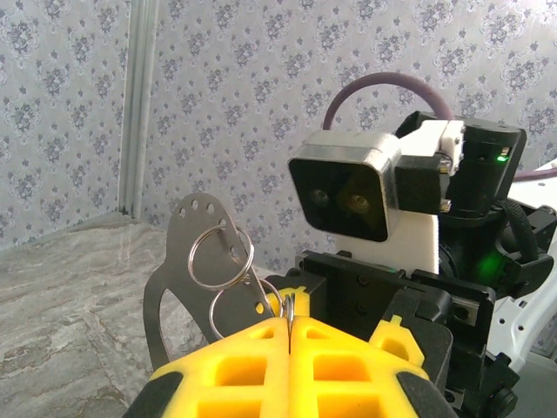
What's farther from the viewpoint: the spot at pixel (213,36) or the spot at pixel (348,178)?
The spot at pixel (213,36)
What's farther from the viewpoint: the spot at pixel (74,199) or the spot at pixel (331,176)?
The spot at pixel (74,199)
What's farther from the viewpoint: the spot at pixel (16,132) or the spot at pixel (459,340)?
The spot at pixel (16,132)
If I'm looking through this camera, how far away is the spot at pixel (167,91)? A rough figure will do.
80 centimeters
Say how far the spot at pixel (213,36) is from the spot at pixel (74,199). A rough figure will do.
47 centimeters
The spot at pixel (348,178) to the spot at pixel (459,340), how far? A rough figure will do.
9 centimeters
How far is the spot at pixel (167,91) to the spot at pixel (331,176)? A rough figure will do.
77 centimeters
